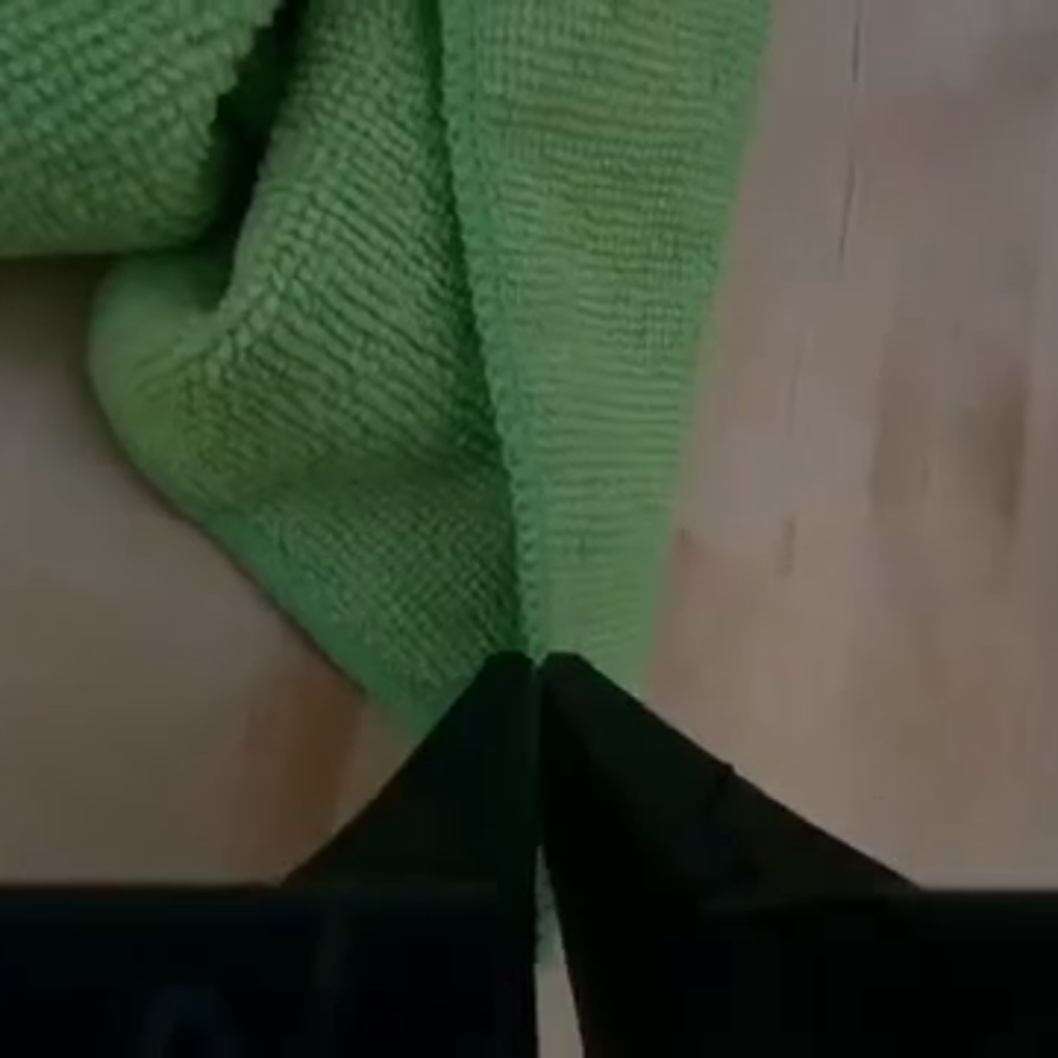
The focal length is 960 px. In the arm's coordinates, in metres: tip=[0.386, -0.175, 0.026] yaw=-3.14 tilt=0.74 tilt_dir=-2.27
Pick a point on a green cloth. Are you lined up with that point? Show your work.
Green cloth: at (395, 186)
Spot straight below the gripper: (442, 707)
Error right in the image ≈ -0.027 m
Error up in the image ≈ 0.050 m
Image right, in the arm's axes = (cos(yaw), sin(yaw)) = (cos(-3.14), sin(-3.14)) = (-1.000, -0.002)
Image up, in the arm's axes = (-sin(yaw), cos(yaw)) = (0.002, -1.000)
Move = error right × image right + error up × image up = -0.027 × (-1.000, -0.002) + 0.050 × (0.002, -1.000) = (0.027, -0.050) m
Goal = tip + move = (0.386, -0.175) + (0.027, -0.050) = (0.413, -0.225) m
Length of the move = √(0.027² + (-0.050)²) = 0.057 m
Lined up (within 0.02 m)? 0.057 ≥ 0.02, so no
